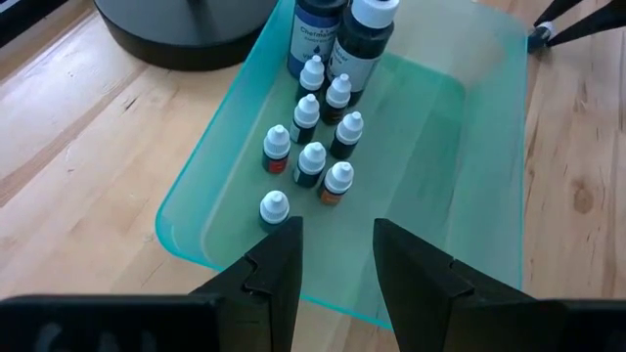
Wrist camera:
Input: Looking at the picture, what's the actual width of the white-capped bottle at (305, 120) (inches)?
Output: Best guess: 0.7 in.
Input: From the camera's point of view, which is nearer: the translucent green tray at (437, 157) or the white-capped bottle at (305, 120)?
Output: I'd say the white-capped bottle.
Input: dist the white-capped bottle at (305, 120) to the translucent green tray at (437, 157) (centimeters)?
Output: It's about 12.2 cm.
